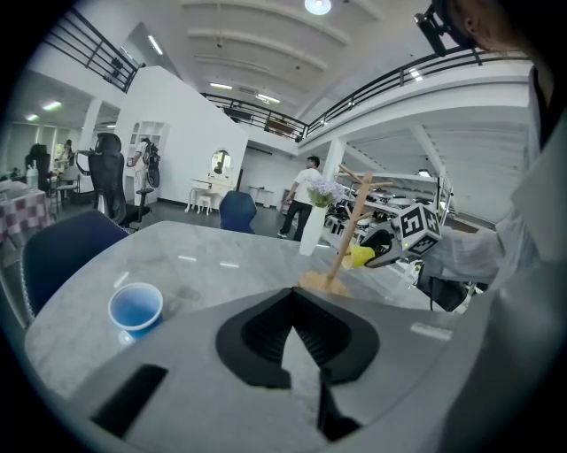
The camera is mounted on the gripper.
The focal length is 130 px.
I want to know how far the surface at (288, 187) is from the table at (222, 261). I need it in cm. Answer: approx. 517.0 cm
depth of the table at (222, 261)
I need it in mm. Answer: approx. 362 mm
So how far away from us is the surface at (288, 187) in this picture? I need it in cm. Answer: approx. 527.4 cm
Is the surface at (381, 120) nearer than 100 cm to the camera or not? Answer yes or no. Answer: no
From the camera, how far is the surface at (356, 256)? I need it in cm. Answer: approx. 30.9 cm
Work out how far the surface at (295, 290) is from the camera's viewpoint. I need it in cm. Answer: approx. 9.8 cm
